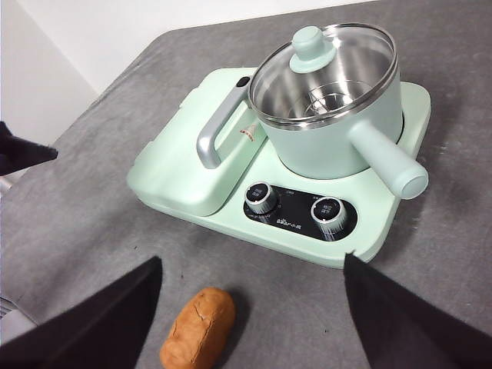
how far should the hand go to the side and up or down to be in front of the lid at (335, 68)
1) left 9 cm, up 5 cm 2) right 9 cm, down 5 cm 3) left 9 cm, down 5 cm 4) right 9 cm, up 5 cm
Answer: 4) right 9 cm, up 5 cm
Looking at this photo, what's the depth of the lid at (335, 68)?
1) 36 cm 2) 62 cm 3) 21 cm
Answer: 1) 36 cm
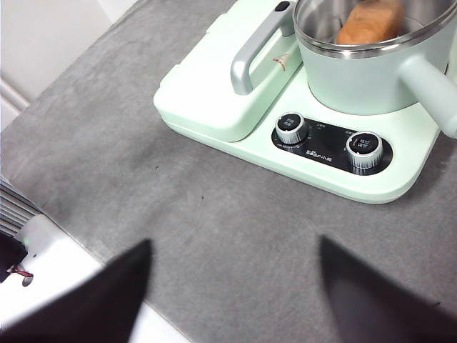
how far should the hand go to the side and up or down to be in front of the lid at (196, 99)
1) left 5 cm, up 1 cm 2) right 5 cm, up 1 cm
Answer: 1) left 5 cm, up 1 cm
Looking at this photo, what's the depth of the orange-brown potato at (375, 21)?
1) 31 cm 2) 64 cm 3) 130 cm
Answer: 1) 31 cm
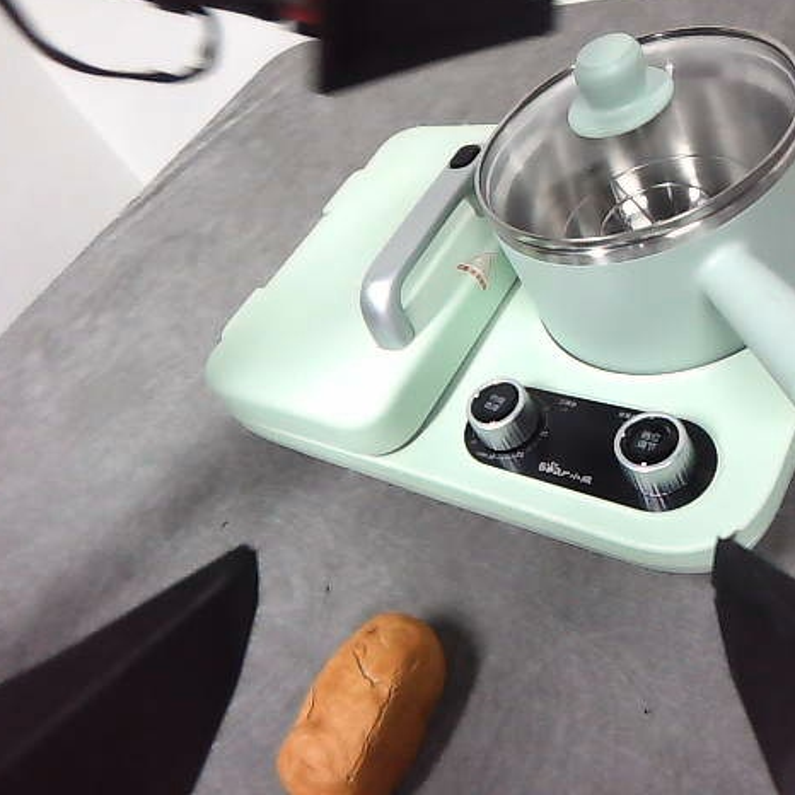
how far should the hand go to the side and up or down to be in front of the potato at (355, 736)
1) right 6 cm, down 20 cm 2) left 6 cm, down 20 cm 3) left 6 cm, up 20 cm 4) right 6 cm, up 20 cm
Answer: 2) left 6 cm, down 20 cm
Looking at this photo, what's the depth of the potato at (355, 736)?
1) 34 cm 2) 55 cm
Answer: 1) 34 cm
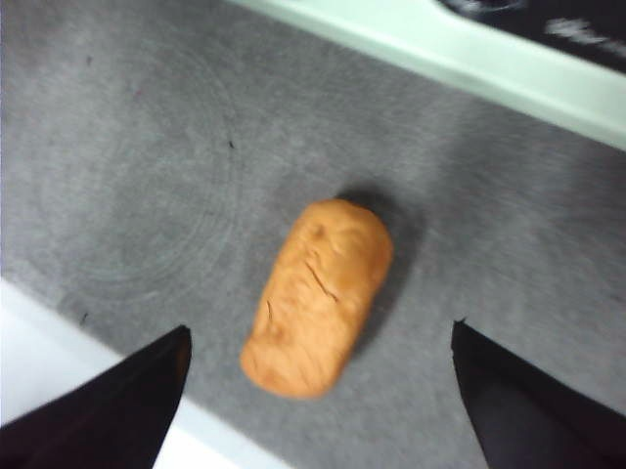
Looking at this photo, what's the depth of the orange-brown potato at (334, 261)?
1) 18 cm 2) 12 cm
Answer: 1) 18 cm
